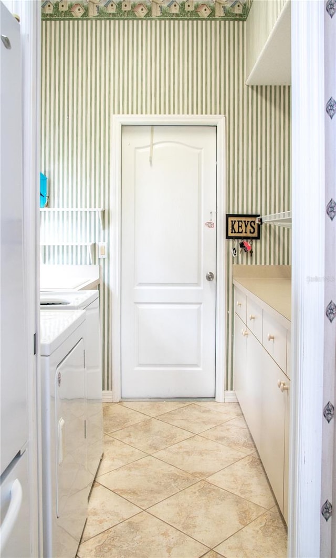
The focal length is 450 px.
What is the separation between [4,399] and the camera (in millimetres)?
889

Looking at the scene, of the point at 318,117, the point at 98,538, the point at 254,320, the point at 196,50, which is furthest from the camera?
the point at 196,50

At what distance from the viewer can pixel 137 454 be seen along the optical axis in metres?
2.61

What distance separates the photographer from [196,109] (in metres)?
3.39

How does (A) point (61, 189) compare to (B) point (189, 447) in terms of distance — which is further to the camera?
(A) point (61, 189)

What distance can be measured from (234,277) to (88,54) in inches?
78.2

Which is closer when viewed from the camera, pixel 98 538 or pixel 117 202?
pixel 98 538

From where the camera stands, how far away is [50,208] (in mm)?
3334

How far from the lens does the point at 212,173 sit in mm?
3467

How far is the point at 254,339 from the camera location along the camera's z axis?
2611mm

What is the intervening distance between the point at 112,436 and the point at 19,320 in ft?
6.74

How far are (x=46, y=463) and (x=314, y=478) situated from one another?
759mm

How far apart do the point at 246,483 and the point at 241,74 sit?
109 inches

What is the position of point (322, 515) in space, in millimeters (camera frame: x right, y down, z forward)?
(420, 641, 1230)

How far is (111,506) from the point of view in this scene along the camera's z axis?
6.84ft

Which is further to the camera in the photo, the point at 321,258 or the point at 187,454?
the point at 187,454

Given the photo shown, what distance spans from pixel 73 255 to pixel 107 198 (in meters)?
0.50

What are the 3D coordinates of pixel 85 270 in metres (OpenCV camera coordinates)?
(-0.62, -0.06, 3.41)

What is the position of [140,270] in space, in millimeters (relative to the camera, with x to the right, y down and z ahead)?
(-210, -67, 3512)

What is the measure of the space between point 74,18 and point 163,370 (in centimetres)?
272

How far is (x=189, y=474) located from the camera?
2.39 m

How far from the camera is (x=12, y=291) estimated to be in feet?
3.11

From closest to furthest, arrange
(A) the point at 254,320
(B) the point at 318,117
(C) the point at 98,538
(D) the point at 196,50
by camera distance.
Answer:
(B) the point at 318,117 < (C) the point at 98,538 < (A) the point at 254,320 < (D) the point at 196,50
